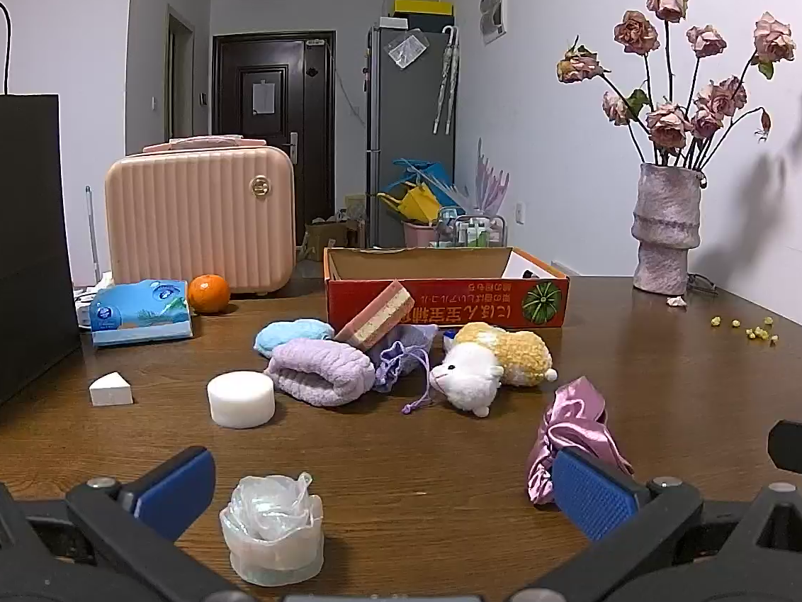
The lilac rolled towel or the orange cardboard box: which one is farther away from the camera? The orange cardboard box.
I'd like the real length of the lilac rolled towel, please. 0.106 metres.
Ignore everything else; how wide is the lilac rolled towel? 0.062 metres.
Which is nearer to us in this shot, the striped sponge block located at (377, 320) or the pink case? The striped sponge block.
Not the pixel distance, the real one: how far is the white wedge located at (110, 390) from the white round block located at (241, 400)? 0.148 metres.
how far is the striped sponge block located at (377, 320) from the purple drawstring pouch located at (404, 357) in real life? 0.044 metres.
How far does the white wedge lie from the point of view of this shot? 0.467 metres.
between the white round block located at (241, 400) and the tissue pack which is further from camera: The tissue pack.
